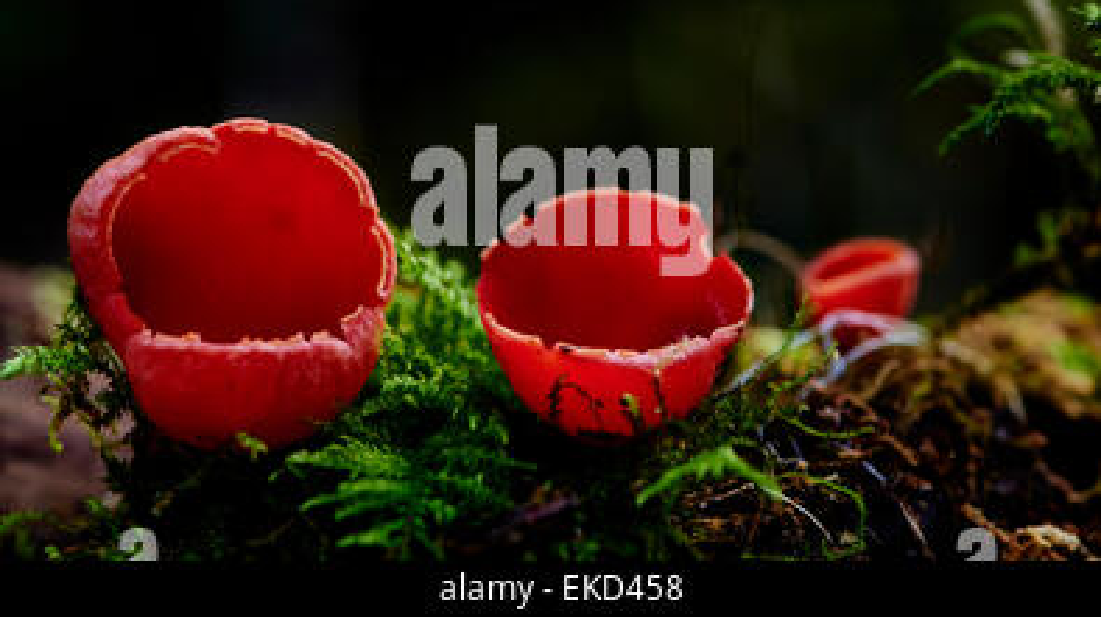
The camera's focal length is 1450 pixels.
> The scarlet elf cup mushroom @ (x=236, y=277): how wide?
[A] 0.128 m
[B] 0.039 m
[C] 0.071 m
[B] 0.039 m
